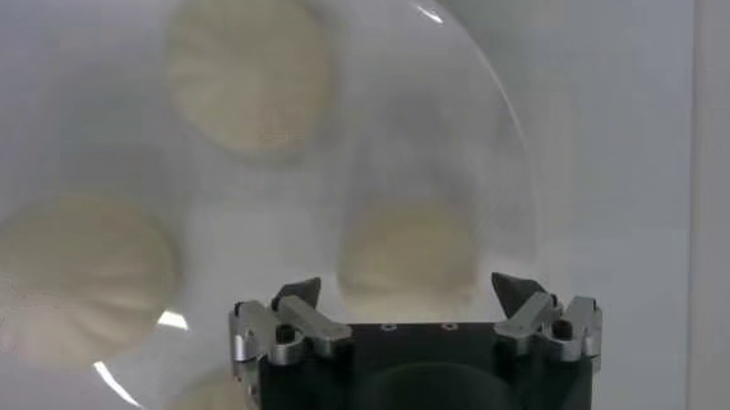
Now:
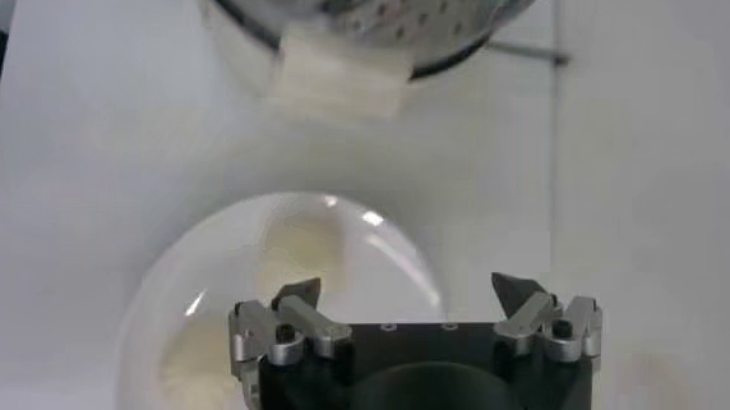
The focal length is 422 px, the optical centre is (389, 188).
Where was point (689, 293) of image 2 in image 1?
out of view
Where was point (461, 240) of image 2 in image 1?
[551, 37]
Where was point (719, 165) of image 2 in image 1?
out of view
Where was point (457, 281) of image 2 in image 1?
[548, 110]
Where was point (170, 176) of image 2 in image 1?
out of view
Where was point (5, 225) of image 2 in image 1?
out of view
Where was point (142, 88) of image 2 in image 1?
out of view
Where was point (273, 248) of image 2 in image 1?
[197, 49]
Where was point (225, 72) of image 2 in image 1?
out of view
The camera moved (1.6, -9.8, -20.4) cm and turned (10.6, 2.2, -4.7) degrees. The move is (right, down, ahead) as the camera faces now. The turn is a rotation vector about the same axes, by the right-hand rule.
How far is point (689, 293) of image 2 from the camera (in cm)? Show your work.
Match in image 1: out of view, so can't triangulate
Depth ≈ 53.1 cm
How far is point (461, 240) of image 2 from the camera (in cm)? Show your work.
Match in image 1: (551, 37)
Lens distortion: small
With the camera's turn undone = (551, 37) rotated by (-10.6, -2.2, 4.7) degrees = (534, 134)
Parallax in y = 134 - 240 = -106 px
Pixels from centre = 134 - 188 = -54 px
Depth = (focal length · move down - pixels from centre · move ahead) / parallax = (422 · (-9.8) - (-54) · (-20.4)) / (-106) = (-4135.6 - 1101.6) / (-106) = -5237.2 / (-106) = 49.4 cm
